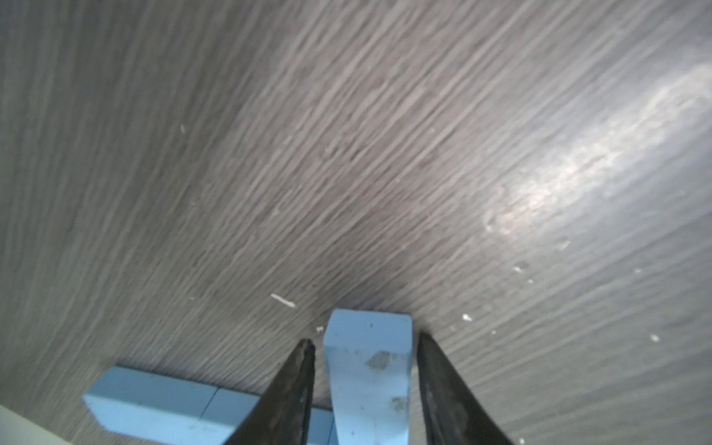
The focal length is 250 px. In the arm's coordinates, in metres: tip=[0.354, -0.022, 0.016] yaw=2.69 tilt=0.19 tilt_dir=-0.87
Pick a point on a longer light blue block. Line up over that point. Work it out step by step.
Longer light blue block: at (164, 410)
Spot straight below the gripper: (362, 354)
Offset right in the image: about -0.089 m
Offset up in the image: about -0.036 m
Image right, in the arm's axes = (cos(yaw), sin(yaw)) = (cos(2.69), sin(2.69)) = (-0.900, 0.436)
Image up, in the arm's axes = (-sin(yaw), cos(yaw)) = (-0.436, -0.900)
Move = offset right * image right + offset up * image up = -0.089 * (-0.900, 0.436) + (-0.036) * (-0.436, -0.900) = (0.096, -0.006) m
New position = tip + move = (0.354, -0.022) + (0.096, -0.006) = (0.450, -0.028) m
Distance to move = sqrt(0.096^2 + (-0.006)^2) = 0.096 m
Lined up to begin with (within 0.02 m)? 0.096 >= 0.02, so no
